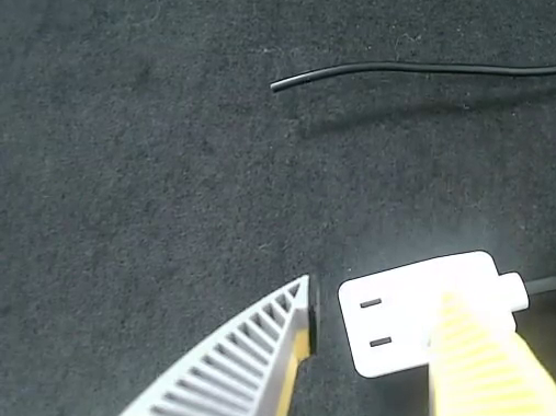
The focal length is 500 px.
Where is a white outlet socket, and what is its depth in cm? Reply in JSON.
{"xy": [395, 312], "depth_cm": 13.5}
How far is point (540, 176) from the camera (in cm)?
17.5
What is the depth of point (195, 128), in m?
0.194
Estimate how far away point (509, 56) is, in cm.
19.1
